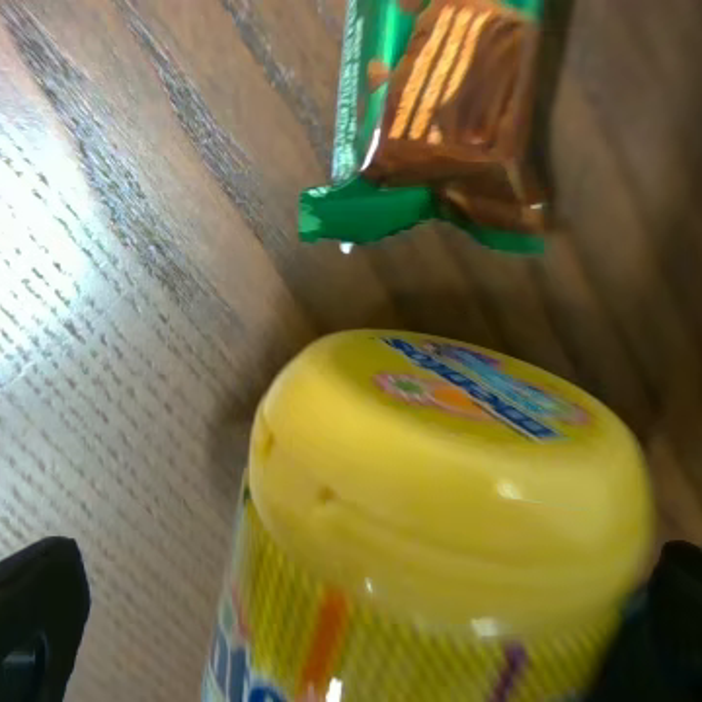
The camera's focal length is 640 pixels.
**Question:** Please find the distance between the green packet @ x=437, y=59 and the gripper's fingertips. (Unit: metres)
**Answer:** That's about 0.075 metres.

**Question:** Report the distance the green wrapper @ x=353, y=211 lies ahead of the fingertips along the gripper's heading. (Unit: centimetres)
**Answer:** 2.4 centimetres or so.

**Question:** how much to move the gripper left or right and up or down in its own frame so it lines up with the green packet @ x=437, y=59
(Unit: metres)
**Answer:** Shift 0.011 metres right and 0.070 metres up.

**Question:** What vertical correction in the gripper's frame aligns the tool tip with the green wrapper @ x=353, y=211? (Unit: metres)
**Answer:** Shift 0.049 metres up.

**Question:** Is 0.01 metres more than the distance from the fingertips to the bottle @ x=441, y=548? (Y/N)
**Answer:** N

